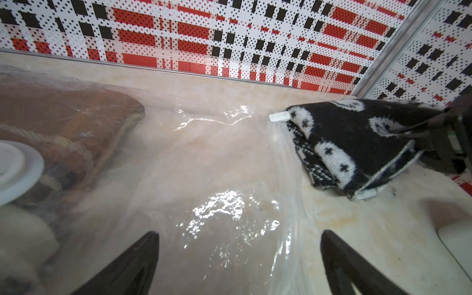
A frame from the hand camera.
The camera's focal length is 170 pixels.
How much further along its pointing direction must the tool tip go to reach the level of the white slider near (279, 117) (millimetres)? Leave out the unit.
232
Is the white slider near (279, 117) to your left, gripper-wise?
No.
